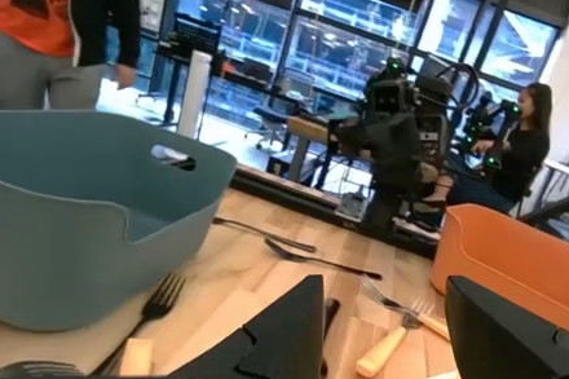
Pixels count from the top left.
(1) Suppose the image is mirrored so that its left and right trade places. Is the dark fork seen at (x=159, y=303) then on the left or right side?
A. right
B. left
Solution: A
(2) To put the dark fork seen at (x=159, y=303) at the image centre by sliding the object itself, should it move left or right?
A. right
B. left
Solution: A
